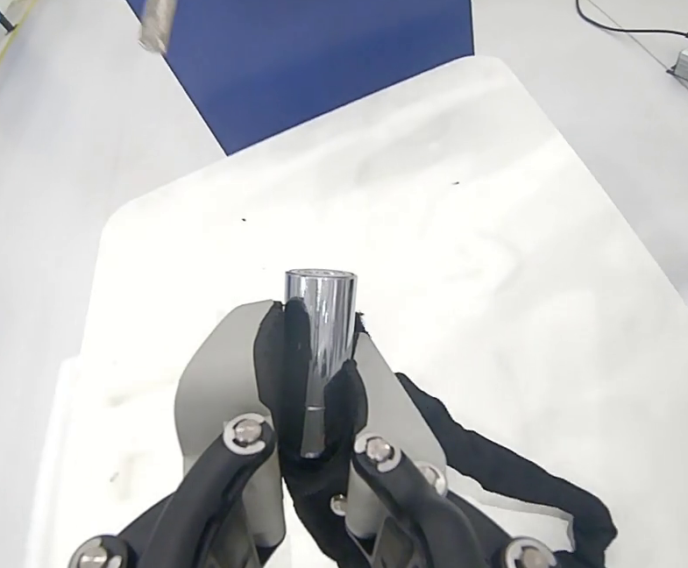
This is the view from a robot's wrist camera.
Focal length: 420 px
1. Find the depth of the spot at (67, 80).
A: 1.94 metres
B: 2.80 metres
B: 2.80 metres
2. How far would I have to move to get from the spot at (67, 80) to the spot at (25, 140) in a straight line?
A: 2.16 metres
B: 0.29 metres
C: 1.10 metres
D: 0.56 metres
D: 0.56 metres
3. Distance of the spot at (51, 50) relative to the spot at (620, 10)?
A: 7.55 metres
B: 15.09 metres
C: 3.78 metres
C: 3.78 metres
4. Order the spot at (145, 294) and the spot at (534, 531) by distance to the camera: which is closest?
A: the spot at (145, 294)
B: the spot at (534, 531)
B: the spot at (534, 531)
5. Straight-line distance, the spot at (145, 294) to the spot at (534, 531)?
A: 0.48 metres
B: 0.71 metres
A: 0.48 metres
